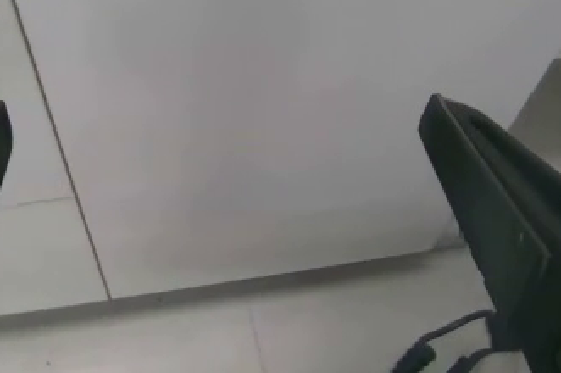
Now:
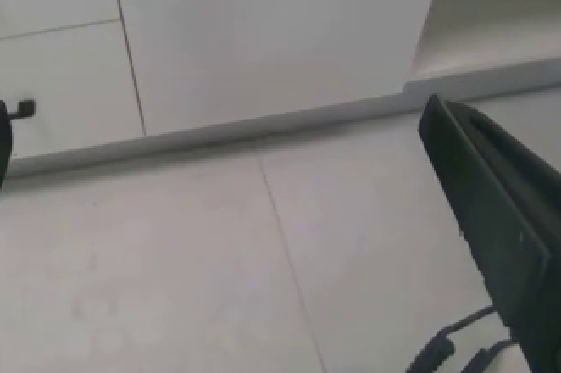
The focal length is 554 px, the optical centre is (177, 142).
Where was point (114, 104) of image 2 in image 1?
[68, 271]
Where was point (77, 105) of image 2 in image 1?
[19, 273]
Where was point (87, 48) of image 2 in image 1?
[29, 223]
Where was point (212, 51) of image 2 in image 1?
[196, 223]
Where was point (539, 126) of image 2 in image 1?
out of view
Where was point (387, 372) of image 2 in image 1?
out of view
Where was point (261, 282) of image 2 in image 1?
out of view
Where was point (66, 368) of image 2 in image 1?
out of view
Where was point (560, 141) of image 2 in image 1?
out of view
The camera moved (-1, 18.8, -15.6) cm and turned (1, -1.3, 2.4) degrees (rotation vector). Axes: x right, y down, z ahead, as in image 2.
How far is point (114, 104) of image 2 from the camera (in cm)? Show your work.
In image 1: (68, 271)
Lens distortion: small
With the camera's turn undone = (68, 271) rotated by (-1, 1.3, -2.4) degrees = (86, 285)
Disparity in y = 285 − 104 = 181 px
Pixels from centre = 285 − 142 = 143 px
Depth = (focal length × move down − pixels from centre × move ahead) / disparity = (554 × 18.8 − 143 × (-15.6)) / 181 = (10415.2 − (-2230.8)) / 181 = 12646 / 181 = 69.9 cm
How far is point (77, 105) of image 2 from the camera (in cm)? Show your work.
In image 1: (19, 273)
Lens distortion: small
With the camera's turn undone = (19, 273) rotated by (-1, 1.3, -2.4) degrees = (38, 289)
Disparity in y = 289 − 105 = 184 px
Pixels from centre = 289 − 142 = 147 px
Depth = (focal length × move down − pixels from centre × move ahead) / disparity = (554 × 18.8 − 147 × (-15.6)) / 184 = (10415.2 − (-2293.2)) / 184 = 12708.4 / 184 = 69.1 cm
